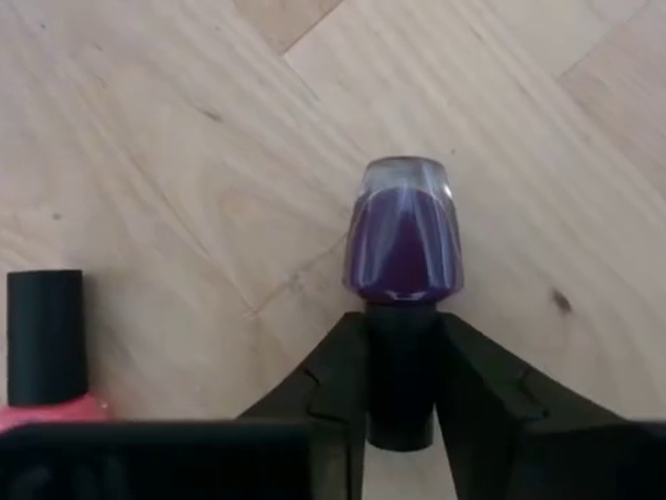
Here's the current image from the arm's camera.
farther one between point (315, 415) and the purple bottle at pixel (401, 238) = purple bottle at pixel (401, 238)
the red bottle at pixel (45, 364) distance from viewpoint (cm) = 9.8
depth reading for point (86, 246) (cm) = 10.6
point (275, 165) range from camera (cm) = 10.0
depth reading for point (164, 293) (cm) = 10.3
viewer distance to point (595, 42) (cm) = 8.8
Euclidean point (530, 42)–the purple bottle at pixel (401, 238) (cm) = 4.9
